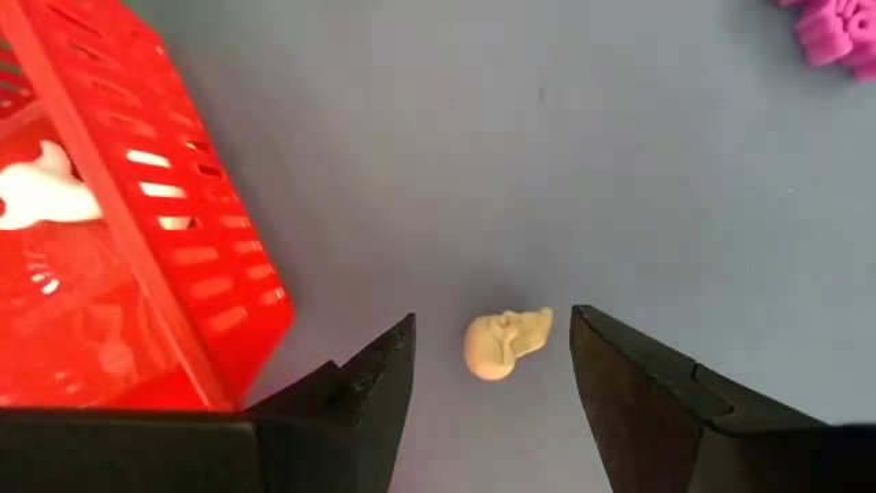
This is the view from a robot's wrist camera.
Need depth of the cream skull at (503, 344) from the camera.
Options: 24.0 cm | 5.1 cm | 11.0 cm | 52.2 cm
11.0 cm

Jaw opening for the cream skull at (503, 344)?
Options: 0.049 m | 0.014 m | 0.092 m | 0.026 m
0.014 m

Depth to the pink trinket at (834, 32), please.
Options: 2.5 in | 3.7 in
3.7 in

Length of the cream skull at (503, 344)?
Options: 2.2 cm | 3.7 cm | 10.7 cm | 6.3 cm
2.2 cm

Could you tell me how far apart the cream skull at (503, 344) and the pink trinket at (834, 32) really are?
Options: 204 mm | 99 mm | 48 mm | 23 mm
99 mm

